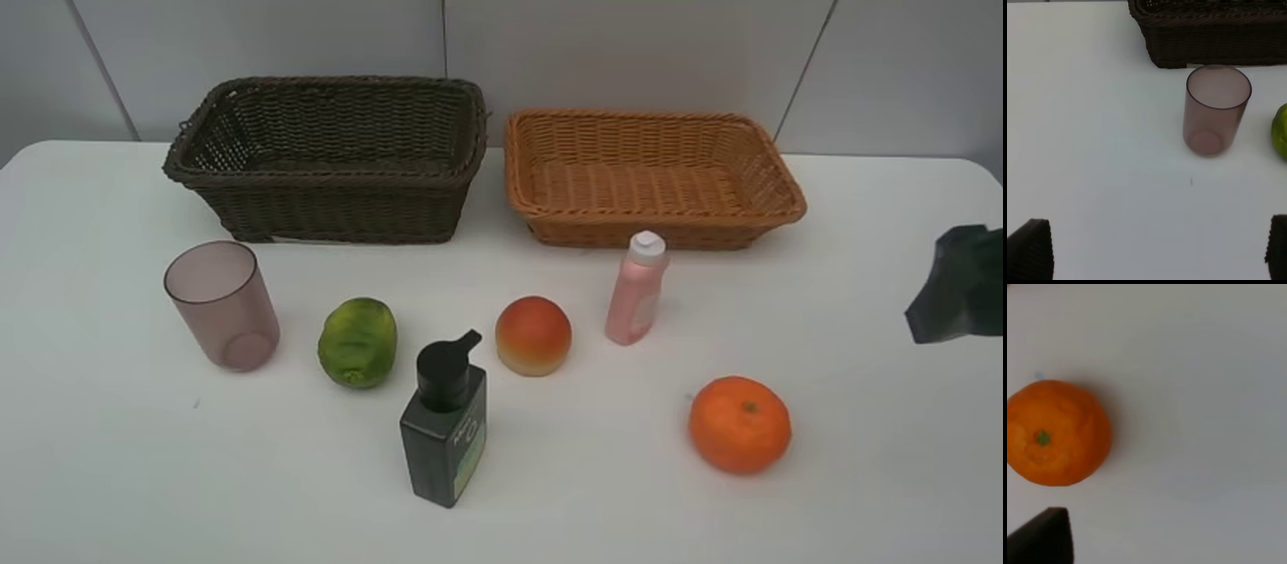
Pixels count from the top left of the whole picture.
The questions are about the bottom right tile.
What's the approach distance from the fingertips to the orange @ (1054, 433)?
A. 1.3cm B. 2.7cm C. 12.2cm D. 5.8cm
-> C
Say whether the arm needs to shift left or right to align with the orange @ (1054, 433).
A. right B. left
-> B
